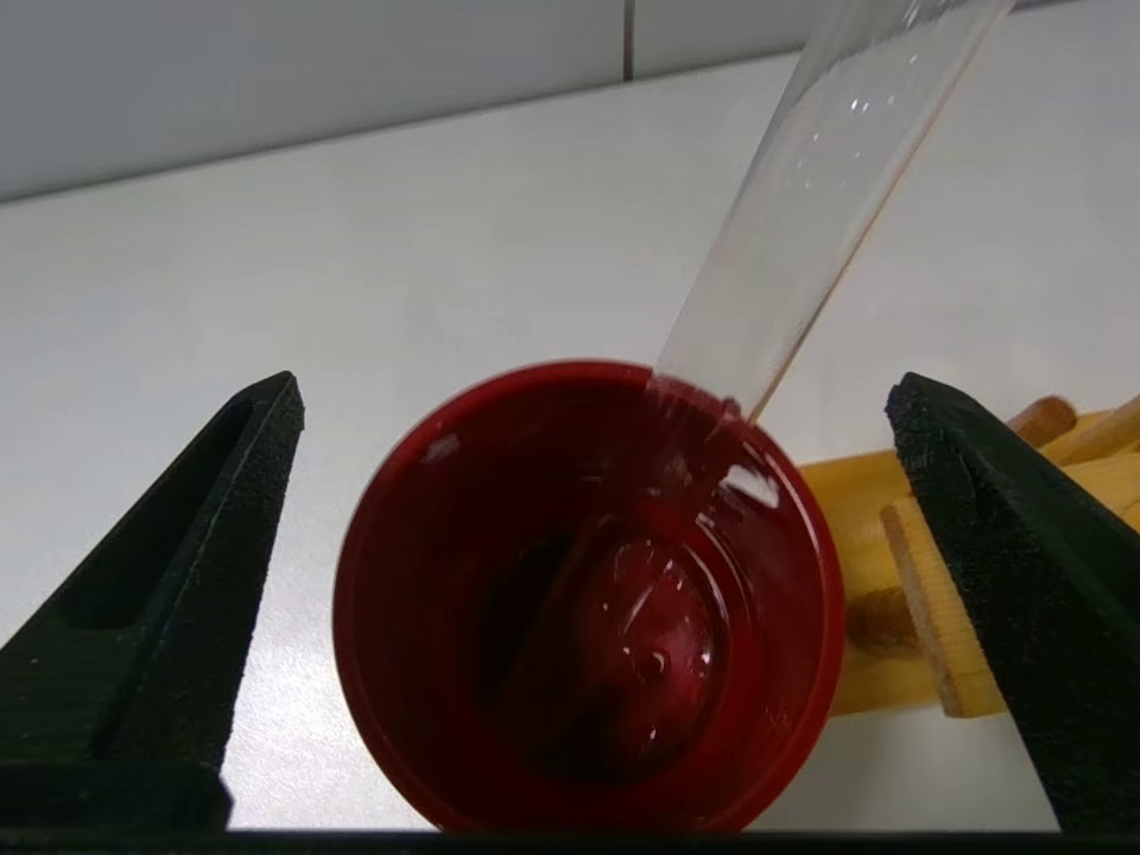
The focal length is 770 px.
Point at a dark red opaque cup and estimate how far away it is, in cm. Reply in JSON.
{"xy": [411, 625], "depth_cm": 14.8}
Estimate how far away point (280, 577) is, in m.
0.221
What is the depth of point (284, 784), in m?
0.201
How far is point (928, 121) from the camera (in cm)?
25.3
